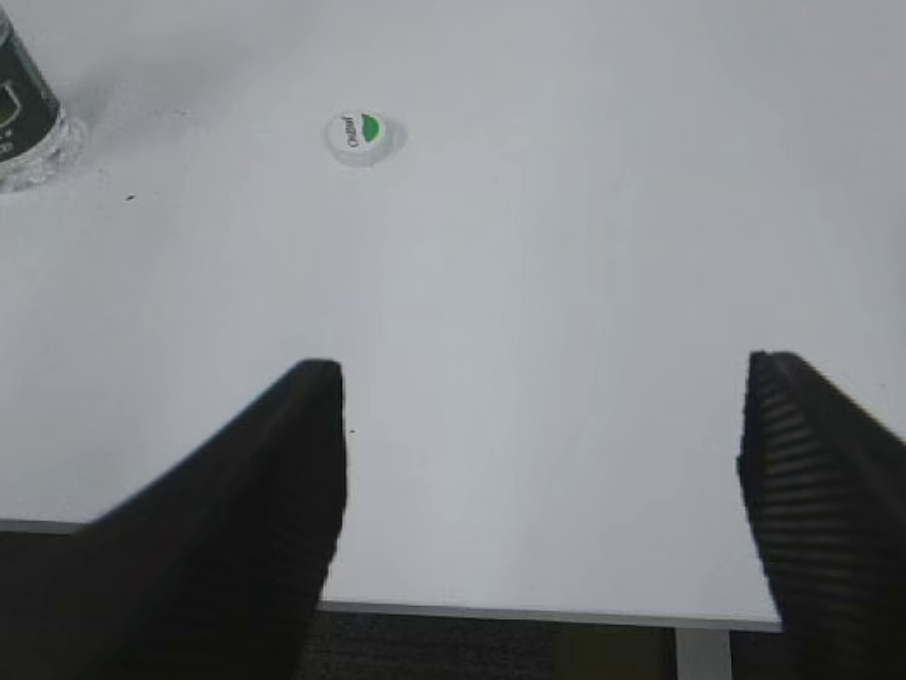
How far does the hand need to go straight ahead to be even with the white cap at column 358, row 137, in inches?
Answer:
13.1 inches.
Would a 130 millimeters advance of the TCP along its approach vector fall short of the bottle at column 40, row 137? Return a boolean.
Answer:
True
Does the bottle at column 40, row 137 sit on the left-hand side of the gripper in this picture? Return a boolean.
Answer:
True
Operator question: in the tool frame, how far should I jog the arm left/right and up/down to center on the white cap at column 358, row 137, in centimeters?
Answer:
Left by 9.4 centimeters / down by 6.1 centimeters.
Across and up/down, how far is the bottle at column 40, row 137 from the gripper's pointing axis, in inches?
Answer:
Left by 9.5 inches / down by 2.1 inches.
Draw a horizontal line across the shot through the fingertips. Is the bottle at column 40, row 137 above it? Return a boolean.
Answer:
True.
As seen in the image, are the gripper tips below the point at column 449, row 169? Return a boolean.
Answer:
True.
